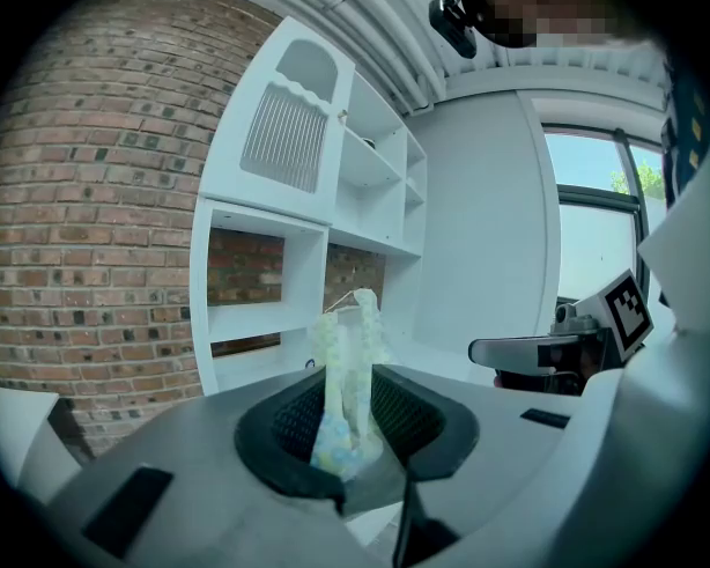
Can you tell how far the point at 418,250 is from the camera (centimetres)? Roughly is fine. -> Depth: 94 cm.
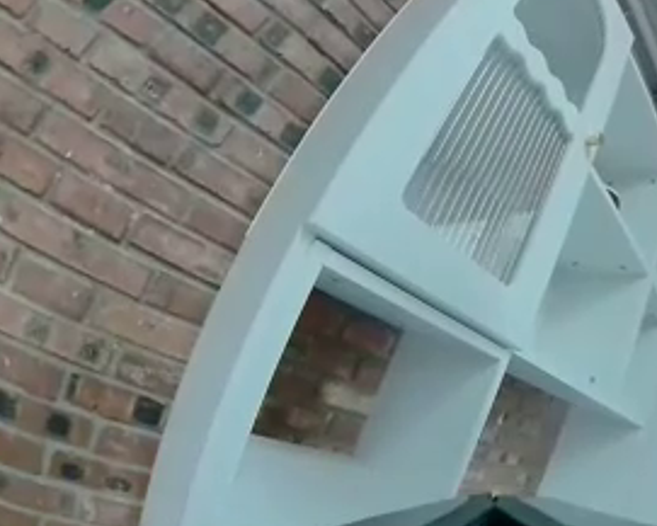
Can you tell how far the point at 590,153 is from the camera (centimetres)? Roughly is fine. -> Depth: 44 cm.
